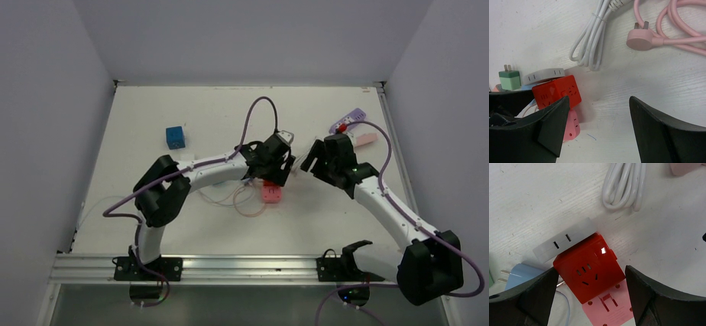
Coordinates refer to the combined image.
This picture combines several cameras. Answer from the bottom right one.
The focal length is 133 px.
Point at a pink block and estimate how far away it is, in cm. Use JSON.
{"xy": [607, 309], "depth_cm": 16.3}
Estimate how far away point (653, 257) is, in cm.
21.0
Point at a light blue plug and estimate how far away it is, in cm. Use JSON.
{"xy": [521, 271], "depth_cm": 16.5}
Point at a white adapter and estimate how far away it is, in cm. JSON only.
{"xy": [565, 239], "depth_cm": 11.7}
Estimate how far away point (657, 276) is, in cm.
21.8
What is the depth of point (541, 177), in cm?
16.6
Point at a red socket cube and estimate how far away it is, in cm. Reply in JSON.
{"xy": [587, 271], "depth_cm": 13.8}
